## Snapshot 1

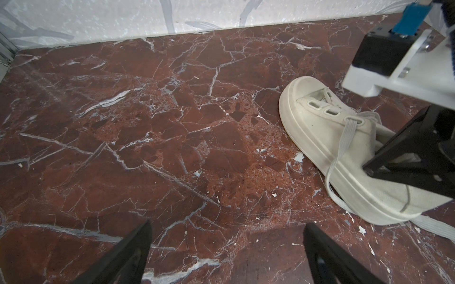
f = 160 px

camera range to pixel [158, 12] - 0.41 metres
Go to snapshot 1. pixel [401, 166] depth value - 0.17 metres
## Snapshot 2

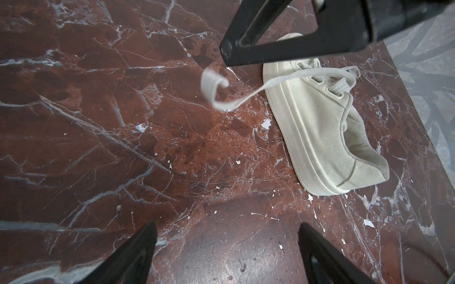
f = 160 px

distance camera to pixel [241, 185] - 0.21 metres
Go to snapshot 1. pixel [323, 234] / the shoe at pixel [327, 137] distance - 0.19 metres
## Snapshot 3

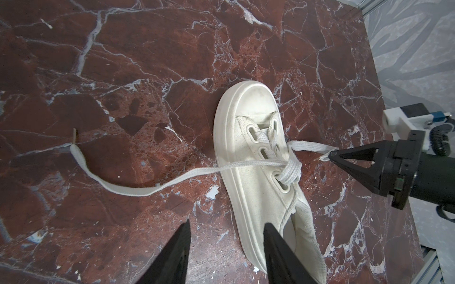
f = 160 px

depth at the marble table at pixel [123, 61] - 0.20 metres
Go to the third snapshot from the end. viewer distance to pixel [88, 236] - 0.21 metres
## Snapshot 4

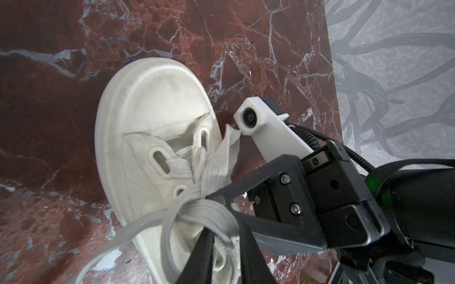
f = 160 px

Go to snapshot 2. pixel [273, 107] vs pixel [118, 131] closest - pixel [118, 131]
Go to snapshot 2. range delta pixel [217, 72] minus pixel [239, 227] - 0.05 metres
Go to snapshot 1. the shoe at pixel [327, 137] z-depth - 0.23 metres
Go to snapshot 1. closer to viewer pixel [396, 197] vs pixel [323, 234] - pixel [323, 234]
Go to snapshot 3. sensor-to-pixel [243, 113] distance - 0.20 metres
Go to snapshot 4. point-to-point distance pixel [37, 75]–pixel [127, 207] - 0.11 metres
